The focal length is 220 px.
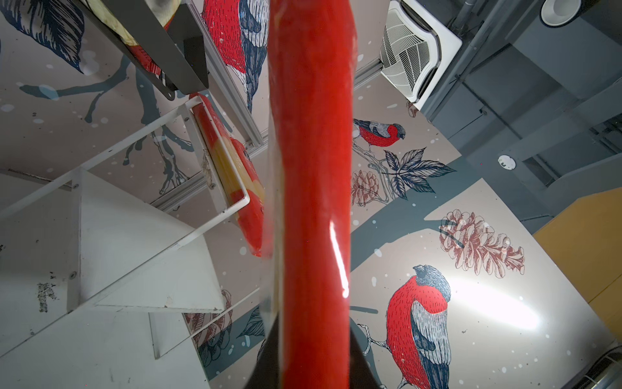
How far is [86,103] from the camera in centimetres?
41.5

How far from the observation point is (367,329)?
23.86 inches

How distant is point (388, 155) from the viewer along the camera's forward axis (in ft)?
2.370

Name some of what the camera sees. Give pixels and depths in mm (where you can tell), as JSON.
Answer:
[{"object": "shelf", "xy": [134, 235], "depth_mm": 344}, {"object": "packet", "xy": [312, 202]}]

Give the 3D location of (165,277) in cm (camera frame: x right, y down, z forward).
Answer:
(-23.4, 13.3, 35.4)

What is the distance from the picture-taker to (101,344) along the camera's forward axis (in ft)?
1.236

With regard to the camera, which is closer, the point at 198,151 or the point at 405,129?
the point at 198,151

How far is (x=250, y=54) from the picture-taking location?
52.6cm

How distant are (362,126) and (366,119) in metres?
0.030

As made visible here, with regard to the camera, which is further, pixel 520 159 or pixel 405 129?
pixel 520 159

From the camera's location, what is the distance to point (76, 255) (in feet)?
0.814

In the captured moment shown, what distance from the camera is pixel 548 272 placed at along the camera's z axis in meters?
0.604

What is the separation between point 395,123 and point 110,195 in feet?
2.507

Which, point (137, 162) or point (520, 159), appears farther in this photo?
point (520, 159)

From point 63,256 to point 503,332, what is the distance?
3.318ft

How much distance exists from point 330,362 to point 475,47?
7.749 feet

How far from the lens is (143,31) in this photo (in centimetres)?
24.0

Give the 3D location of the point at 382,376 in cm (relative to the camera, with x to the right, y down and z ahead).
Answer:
(19.3, 46.2, 57.8)
